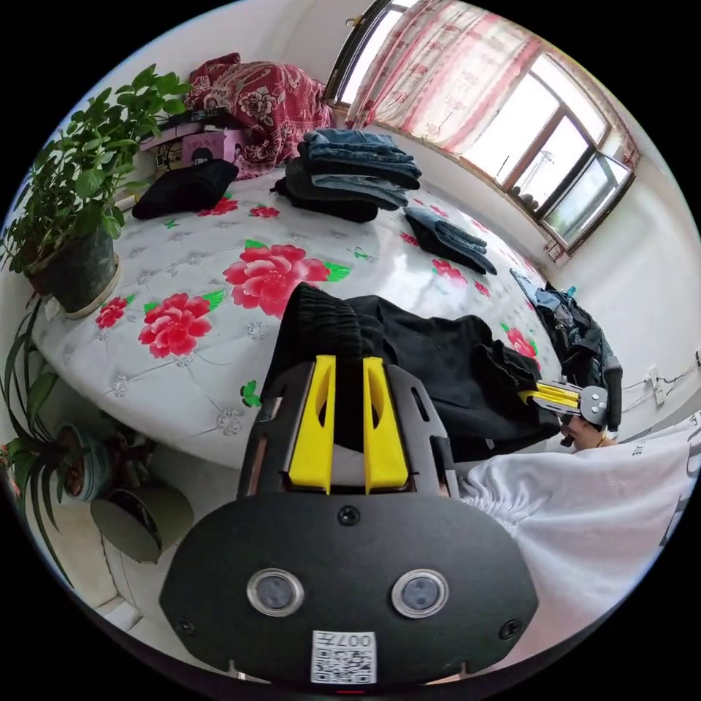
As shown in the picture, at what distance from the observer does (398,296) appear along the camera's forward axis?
511 millimetres

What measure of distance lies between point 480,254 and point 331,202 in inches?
25.79

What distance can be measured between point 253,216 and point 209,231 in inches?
5.70

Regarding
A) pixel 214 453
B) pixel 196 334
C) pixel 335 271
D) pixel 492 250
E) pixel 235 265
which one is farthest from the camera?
pixel 492 250

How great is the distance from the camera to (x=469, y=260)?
76.2 cm

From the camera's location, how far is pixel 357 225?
62.7 centimetres

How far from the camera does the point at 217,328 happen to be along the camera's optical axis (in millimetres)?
305

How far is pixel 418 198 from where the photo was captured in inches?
45.96

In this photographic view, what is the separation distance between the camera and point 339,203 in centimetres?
56.9

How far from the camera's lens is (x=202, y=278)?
0.34 m

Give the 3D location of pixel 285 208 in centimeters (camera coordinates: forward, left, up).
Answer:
(55.1, 22.5, 48.0)

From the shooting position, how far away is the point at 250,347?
0.31 metres

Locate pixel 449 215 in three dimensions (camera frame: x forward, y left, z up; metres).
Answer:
(1.217, -0.700, 1.030)

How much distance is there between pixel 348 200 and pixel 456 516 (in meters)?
0.76

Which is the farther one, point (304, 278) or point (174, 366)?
point (304, 278)

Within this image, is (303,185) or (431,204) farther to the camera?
(431,204)

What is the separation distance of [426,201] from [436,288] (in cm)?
111.5

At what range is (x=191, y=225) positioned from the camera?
15.60 inches

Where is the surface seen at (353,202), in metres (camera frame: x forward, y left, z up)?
(0.570, 0.005, 0.503)

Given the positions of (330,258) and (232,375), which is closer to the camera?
(232,375)

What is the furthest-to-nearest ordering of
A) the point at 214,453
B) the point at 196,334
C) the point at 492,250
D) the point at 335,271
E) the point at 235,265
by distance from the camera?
the point at 492,250, the point at 335,271, the point at 235,265, the point at 196,334, the point at 214,453

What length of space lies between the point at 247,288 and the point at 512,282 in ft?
4.60

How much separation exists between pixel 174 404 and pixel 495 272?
45.70 inches
